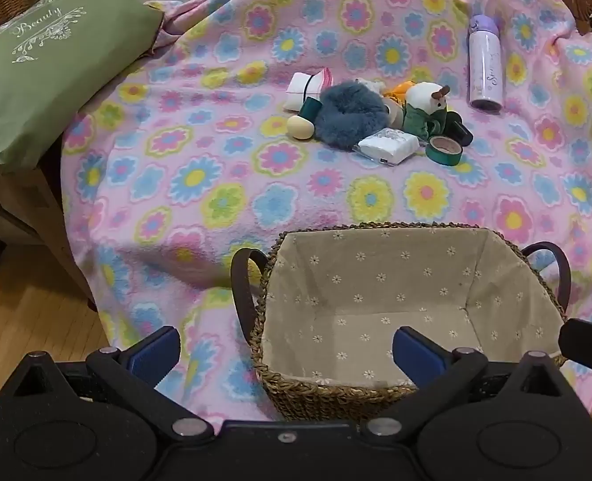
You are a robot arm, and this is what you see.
The real-world distance between the point at x=140, y=220 and the empty basket at x=374, y=235 is approximately 26.1 centimetres.
The offset in depth of the point at x=403, y=5 relative to the point at x=140, y=220 is 11.0 centimetres.
Comparing the empty basket at x=374, y=235 with the point at x=563, y=154, the nearer to the camera is the empty basket at x=374, y=235.
In camera coordinates, the point at x=440, y=276 has a depth of 32.5 centimetres.
For the point at x=285, y=267 versus the point at x=339, y=389, the deeper object is the point at x=285, y=267.
From the lens, the point at x=80, y=75 is about 37.1 centimetres away.
The point at x=285, y=267 and the point at x=339, y=389 sit about 13.6 centimetres from each other.
